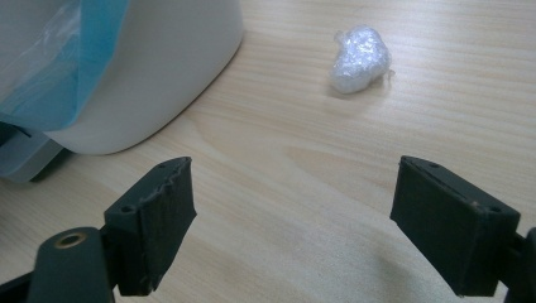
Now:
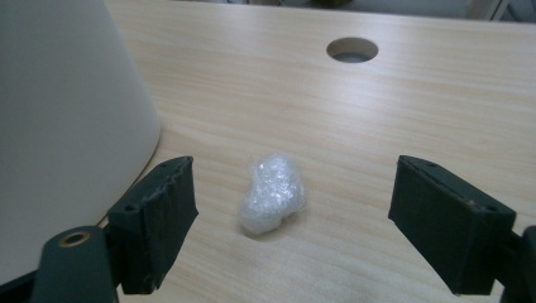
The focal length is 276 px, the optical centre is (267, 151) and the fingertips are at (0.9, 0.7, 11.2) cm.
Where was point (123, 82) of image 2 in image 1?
out of view
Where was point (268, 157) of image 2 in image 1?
[356, 28]
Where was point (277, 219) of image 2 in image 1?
[367, 78]
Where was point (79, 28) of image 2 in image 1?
out of view
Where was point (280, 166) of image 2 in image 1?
[368, 34]
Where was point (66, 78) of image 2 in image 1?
out of view
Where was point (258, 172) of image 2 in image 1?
[348, 40]
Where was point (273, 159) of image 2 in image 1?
[362, 29]
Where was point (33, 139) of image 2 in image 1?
out of view
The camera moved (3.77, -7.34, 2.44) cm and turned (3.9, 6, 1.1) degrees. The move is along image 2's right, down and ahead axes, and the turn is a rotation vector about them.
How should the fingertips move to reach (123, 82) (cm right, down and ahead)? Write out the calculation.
Same point in image 1: out of view, so can't triangulate
Depth ~ 16.9 cm
Right of the camera = (x - centre x) * depth / focal length = (123 - 267) * 16.9 / 276 = -8.8 cm
Down from the camera = (y - centre y) * depth / focal length = (82 - 151) * 16.9 / 276 = -4.2 cm
Offset = (right, down, depth) - fingertips = (-8.8, -4.2, 16.9) - (0.9, 0.7, 11.2) = (-9.7, -4.9, 5.7) cm
Between the fingers? no
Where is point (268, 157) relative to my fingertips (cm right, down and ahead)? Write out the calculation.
Same point in image 1: (356, 28)
Lens distortion: small
Corrected for the turn = (356, 28) rotated by (-3.9, -6, -1.1) degrees = (321, 51)
Parallax in y = 51 - 157 = -106 px
Pixels from centre = 51 - 151 = -100 px
Depth = (focal length * move down - pixels from centre * move ahead) / parallax = (276 * (-7.34) - (-100) * 2.44) / (-106) = (-2025.84 - (-244)) / (-106) = -1781.84 / (-106) = 16.8 cm
Right of the camera = (x - centre x) * depth / focal length = (268 - 267) * 16.8 / 276 = 0.1 cm
Down from the camera = (y - centre y) * depth / focal length = (157 - 151) * 16.8 / 276 = 0.4 cm
Offset = (right, down, depth) - fingertips = (0.1, 0.4, 16.8) - (0.9, 0.7, 11.2) = (-0.8, -0.3, 5.6) cm
Between the fingers? no
